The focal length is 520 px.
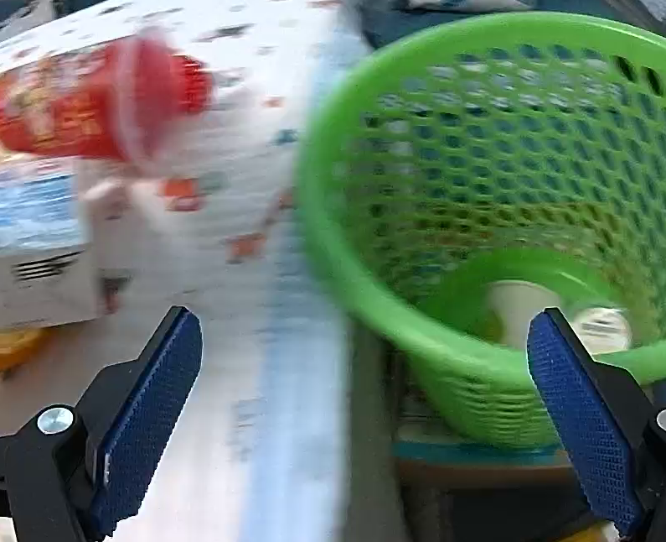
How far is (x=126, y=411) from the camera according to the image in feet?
0.272

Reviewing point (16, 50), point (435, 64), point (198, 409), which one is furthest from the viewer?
point (16, 50)

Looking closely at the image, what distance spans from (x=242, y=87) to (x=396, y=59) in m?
0.113

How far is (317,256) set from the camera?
226 millimetres

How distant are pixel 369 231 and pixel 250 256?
0.103 metres

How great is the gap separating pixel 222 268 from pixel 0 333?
0.116 metres

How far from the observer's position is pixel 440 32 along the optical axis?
311mm

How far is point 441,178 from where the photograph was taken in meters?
0.386

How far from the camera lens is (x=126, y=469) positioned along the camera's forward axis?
7.7cm

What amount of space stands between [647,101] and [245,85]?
0.936 feet

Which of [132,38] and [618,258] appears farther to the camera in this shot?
[618,258]

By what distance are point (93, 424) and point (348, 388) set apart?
0.428ft

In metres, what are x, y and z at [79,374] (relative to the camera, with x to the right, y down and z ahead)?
(-0.119, 0.053, 0.221)

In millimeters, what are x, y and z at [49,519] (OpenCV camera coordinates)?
(-38, 36, 57)

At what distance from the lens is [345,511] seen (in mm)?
166

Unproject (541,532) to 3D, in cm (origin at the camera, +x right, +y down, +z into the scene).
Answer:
(17.3, 23.6, 38.5)

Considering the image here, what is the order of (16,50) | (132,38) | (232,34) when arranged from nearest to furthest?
(132,38) < (232,34) < (16,50)

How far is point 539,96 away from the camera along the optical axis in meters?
0.342

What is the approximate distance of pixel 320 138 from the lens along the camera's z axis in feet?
0.881

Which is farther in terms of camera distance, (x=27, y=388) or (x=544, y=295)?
(x=544, y=295)

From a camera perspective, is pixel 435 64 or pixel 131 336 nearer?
pixel 131 336

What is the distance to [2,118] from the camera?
258 mm

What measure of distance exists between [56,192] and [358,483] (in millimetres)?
194
